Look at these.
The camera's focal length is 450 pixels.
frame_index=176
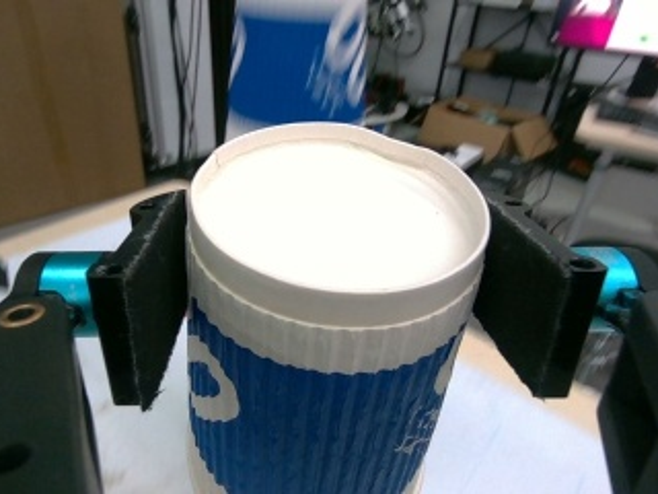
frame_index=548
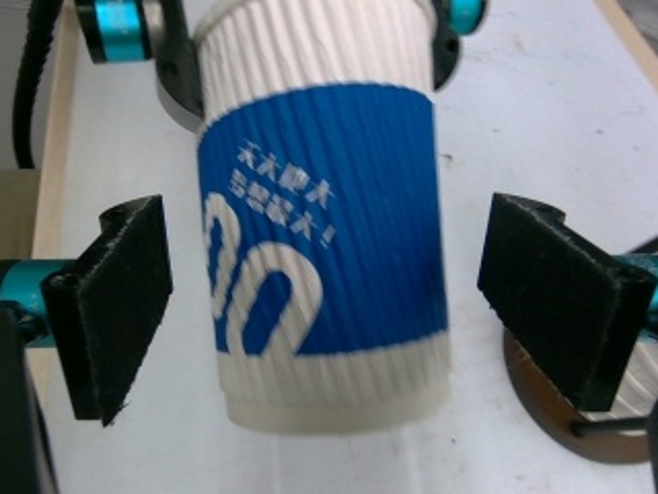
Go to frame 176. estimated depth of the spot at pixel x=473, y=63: 2.90 m.
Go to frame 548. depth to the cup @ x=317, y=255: 0.09 m.
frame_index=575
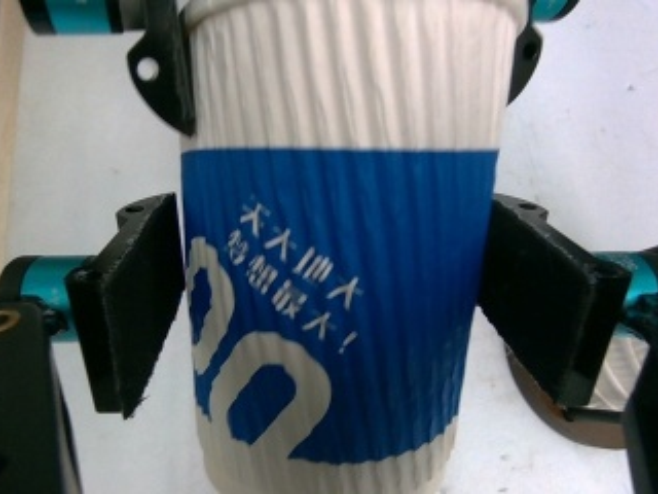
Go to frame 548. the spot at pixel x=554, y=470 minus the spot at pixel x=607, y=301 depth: 0.18 m.
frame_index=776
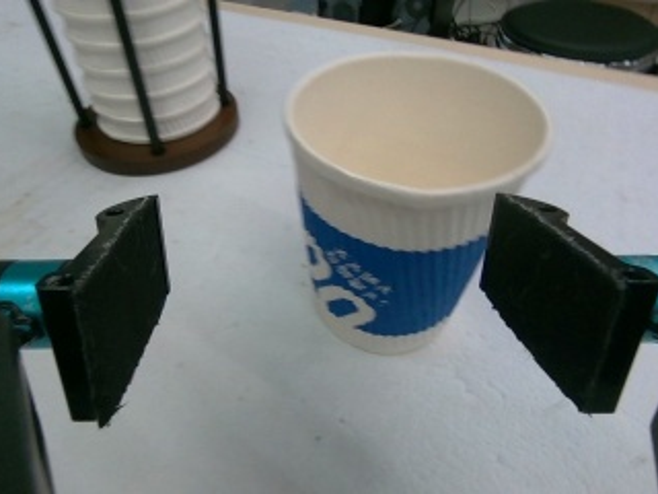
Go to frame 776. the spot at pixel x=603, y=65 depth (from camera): 0.92 m.
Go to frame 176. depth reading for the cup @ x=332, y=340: 0.07 m.
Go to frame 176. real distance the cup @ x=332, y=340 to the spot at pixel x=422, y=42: 3.54 m.
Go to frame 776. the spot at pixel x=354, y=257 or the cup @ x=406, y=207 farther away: The spot at pixel x=354, y=257.
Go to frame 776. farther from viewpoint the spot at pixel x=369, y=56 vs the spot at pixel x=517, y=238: The spot at pixel x=369, y=56.
